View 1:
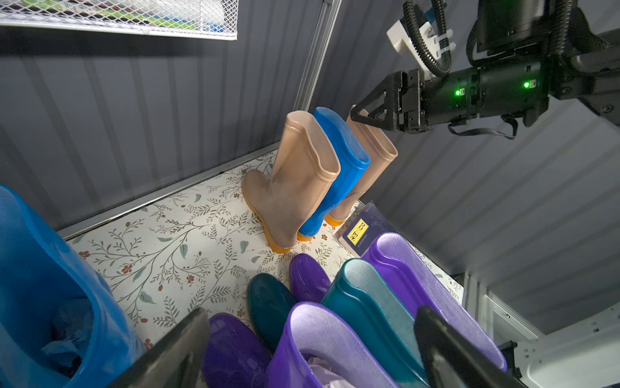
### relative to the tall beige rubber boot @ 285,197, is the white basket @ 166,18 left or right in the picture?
left

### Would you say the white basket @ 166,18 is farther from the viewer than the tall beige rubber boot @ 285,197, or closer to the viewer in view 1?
closer

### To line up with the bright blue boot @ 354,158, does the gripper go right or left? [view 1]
right

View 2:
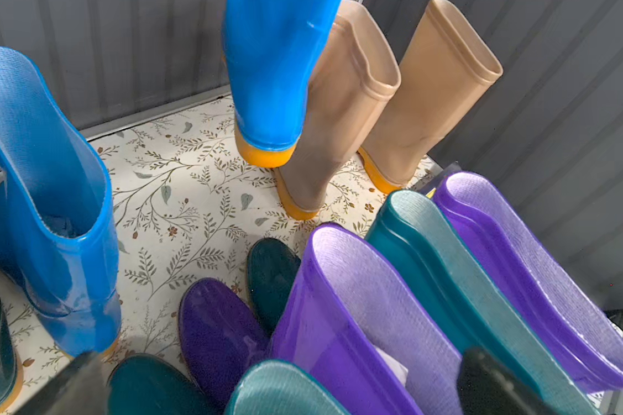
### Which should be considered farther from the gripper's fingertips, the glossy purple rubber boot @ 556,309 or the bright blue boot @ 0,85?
the bright blue boot

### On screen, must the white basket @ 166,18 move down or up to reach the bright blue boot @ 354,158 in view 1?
down

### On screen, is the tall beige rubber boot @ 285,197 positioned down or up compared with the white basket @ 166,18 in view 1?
down

